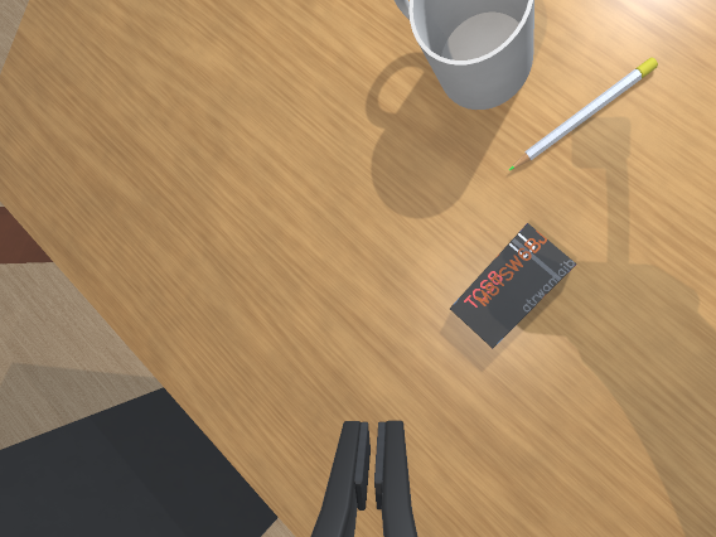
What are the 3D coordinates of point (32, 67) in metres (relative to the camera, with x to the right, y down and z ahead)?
(-0.453, -0.281, 0.622)

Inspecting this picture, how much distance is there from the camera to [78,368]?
1.660m

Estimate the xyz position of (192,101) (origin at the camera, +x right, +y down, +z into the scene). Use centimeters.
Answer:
(-19.6, -20.1, 50.9)

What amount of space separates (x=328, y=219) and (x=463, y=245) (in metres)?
0.152

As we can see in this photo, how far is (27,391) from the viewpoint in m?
1.801

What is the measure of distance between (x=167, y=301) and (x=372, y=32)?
0.411m

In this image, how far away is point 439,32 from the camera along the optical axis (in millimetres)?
353

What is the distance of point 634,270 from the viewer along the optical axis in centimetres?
31.8

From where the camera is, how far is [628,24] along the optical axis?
31.3 cm

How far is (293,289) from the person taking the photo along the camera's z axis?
18.29 inches

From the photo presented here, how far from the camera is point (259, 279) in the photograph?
48.3 cm

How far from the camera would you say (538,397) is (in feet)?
1.169

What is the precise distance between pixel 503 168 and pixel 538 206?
49 millimetres

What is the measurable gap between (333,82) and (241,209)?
0.180 metres
